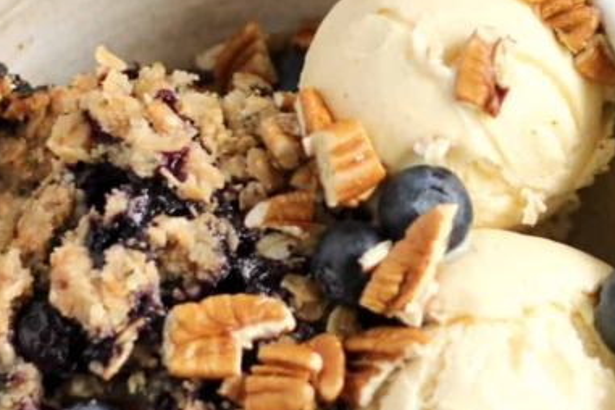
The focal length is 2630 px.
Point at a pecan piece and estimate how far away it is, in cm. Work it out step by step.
Pixel: (218, 333)
Opposite edges: (165, 355), (288, 305)
Apparent span = √((288 − 165)² + (355 − 305)²) = 133 px
Real span ≈ 2.0 cm
Distance = focal length × real span ÷ apparent span = 2630 × 2.0 ÷ 133 = 39.5 cm
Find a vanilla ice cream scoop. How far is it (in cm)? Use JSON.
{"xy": [499, 399], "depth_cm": 40.0}
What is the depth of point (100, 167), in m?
0.413
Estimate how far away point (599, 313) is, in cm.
41.1
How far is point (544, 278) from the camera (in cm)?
41.1
